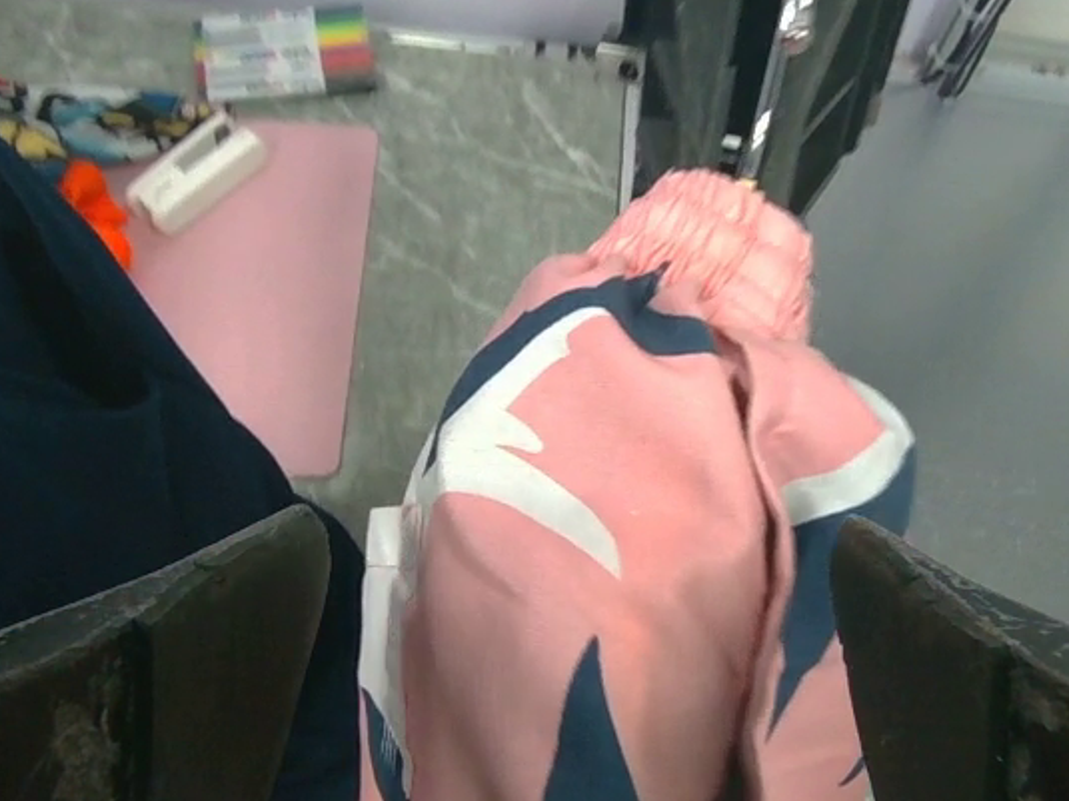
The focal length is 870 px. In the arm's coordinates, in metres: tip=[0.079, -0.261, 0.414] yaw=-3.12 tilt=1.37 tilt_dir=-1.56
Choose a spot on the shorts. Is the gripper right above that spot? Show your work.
Shorts: at (606, 602)
Where the gripper would land: (576, 527)
Gap right in the picture ≈ 0.005 m
Gap up in the picture ≈ -0.019 m
Picture right, in the arm's axes = (cos(yaw), sin(yaw)) = (cos(-3.12), sin(-3.12)) = (-1.000, -0.022)
Picture up, in the arm's axes = (-sin(yaw), cos(yaw)) = (0.022, -1.000)
Move = gap right × picture right + gap up × picture up = 0.005 × (-1.000, -0.022) + (-0.019) × (0.022, -1.000) = (-0.005, 0.019) m
Target = tip + move = (0.079, -0.261) + (-0.005, 0.019) = (0.074, -0.242) m
Length of the move = √((-0.005)² + 0.019²) = 0.01965 m
Lined up (within 0.02 m)? 0.01965 < 0.02, so yes
